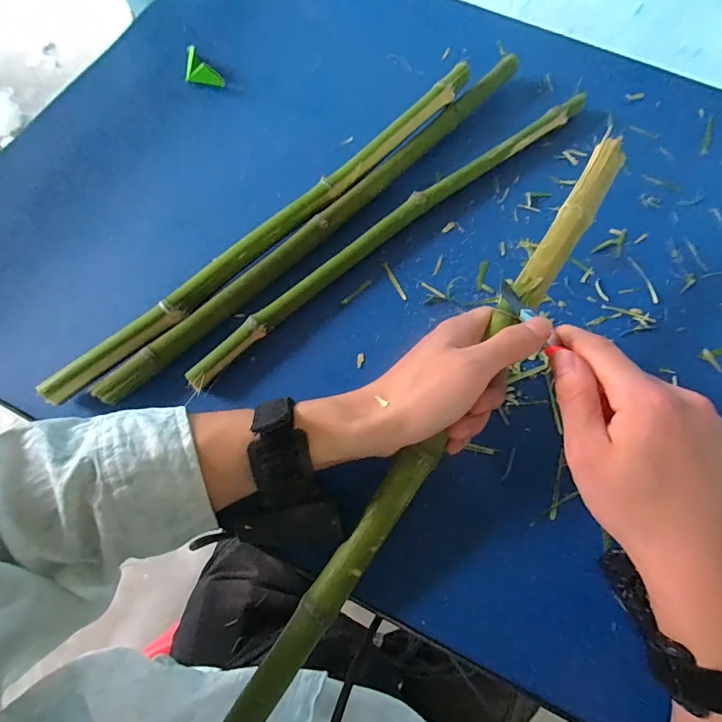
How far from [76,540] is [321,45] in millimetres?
536

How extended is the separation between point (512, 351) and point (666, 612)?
0.157 metres

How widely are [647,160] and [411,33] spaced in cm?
29.6

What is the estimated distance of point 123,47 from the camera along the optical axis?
0.432 meters

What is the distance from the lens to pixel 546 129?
413mm

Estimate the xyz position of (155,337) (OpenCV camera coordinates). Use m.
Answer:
(-0.163, -0.019, 0.323)

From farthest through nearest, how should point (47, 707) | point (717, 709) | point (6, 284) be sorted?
1. point (6, 284)
2. point (47, 707)
3. point (717, 709)

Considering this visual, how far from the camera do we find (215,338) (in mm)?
332

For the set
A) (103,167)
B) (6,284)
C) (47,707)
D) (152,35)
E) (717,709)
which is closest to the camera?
(717,709)

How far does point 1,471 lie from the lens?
0.748 ft

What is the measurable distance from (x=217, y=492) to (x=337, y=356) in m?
0.141

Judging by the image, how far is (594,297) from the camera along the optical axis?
0.362 meters

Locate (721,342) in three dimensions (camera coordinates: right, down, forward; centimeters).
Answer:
(31.2, -1.6, 35.2)

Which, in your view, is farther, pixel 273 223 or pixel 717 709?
pixel 273 223

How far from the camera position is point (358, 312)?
0.355 meters

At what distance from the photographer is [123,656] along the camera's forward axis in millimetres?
356

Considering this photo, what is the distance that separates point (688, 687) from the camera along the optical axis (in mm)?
208

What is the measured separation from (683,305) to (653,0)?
3.838ft

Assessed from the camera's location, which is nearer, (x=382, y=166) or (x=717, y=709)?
(x=717, y=709)

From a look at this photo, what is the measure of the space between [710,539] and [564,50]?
1.706 feet

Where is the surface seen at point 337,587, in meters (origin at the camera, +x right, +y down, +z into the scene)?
(-0.015, 0.146, 0.263)

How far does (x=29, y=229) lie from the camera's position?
37.1 cm

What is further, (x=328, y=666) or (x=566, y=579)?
(x=328, y=666)
